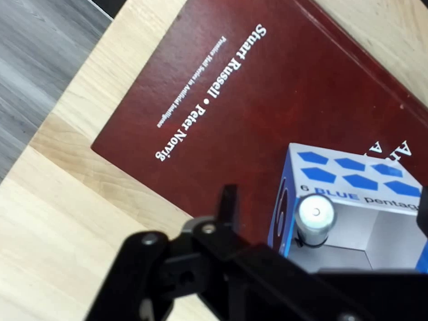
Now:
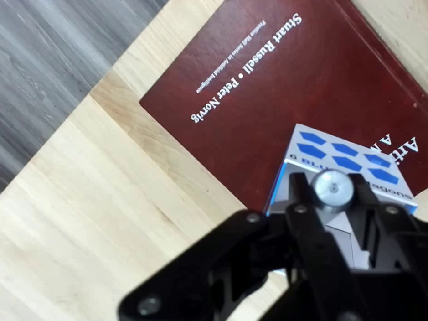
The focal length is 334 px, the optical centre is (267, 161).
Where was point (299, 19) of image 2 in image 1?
[263, 31]
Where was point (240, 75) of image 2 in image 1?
[206, 100]
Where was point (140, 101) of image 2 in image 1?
[92, 146]
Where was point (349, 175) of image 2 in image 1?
moved
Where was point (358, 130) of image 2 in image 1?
[346, 141]
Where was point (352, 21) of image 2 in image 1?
[322, 25]
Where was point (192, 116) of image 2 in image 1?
[157, 154]
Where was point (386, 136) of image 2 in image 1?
[376, 144]
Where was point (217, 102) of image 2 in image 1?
[183, 135]
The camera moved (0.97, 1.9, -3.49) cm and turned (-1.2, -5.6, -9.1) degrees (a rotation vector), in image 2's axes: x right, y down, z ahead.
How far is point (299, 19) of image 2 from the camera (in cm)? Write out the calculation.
In image 1: (263, 31)
Lens distortion: small
Without the rotation = (263, 31) rotated by (1.2, 5.6, 9.1) degrees = (317, 26)
Disparity in x = 317 - 299 = 18 px
Pixels from centre = 317 - 267 = 50 px
Depth = (focal length * move right - pixels from centre * move ahead) / disparity = (334 * 0.97 - 50 * (-3.49)) / 18 = (323.98 - (-174.5)) / 18 = 498.48 / 18 = 27.7 cm
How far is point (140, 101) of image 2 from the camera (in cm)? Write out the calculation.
In image 1: (92, 146)
Lens distortion: small
Without the rotation = (92, 146) rotated by (1.2, 5.6, 9.1) degrees = (136, 116)
Disparity in y = 116 - 101 = 15 px
Pixels from centre = 116 - 161 = -45 px
Depth = (focal length * move down - pixels from centre * move ahead) / disparity = (334 * 1.9 - (-45) * (-3.49)) / 15 = (634.6 - 157.05) / 15 = 477.55 / 15 = 31.8 cm
